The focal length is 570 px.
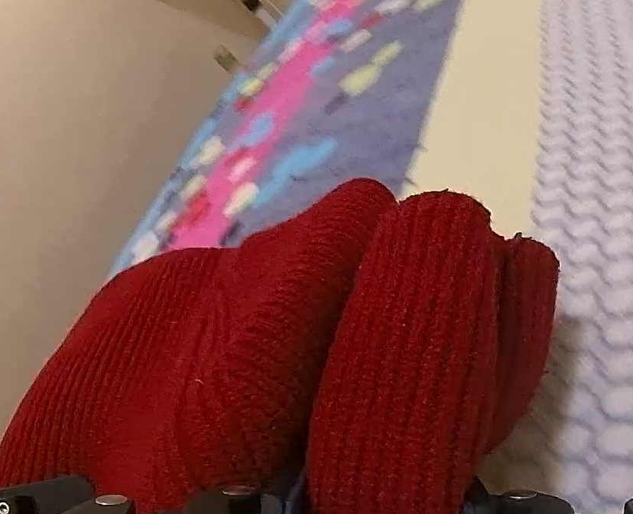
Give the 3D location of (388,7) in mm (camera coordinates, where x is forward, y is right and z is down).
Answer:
(692, 84, -324)

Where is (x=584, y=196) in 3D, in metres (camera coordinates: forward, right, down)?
(0.255, 0.127, -0.032)

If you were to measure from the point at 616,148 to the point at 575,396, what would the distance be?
0.142 metres

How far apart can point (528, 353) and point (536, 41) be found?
32.8cm

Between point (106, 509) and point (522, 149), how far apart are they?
11.50 inches

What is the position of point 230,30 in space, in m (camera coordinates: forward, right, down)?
(2.112, -0.347, -0.884)

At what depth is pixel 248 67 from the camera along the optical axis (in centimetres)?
96.6

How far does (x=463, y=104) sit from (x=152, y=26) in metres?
1.769

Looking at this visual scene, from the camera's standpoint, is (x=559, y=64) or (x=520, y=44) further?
(x=520, y=44)

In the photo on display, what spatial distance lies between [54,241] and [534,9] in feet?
4.430

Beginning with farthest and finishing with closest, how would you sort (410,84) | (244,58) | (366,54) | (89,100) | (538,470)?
(244,58)
(89,100)
(366,54)
(410,84)
(538,470)

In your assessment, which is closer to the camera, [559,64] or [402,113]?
[559,64]

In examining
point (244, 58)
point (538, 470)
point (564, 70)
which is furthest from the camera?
point (244, 58)

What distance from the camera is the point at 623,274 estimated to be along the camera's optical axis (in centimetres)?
21.1

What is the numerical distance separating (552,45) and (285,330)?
0.333 m

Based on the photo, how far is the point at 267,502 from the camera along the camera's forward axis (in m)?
0.097

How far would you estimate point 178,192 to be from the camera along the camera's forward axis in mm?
715

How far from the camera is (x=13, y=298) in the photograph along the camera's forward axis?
51.89 inches

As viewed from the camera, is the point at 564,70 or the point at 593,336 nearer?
the point at 593,336

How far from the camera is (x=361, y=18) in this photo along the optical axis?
73.1cm

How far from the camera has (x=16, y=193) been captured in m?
1.386

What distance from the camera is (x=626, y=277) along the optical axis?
0.208 meters

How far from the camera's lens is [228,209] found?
0.553 m
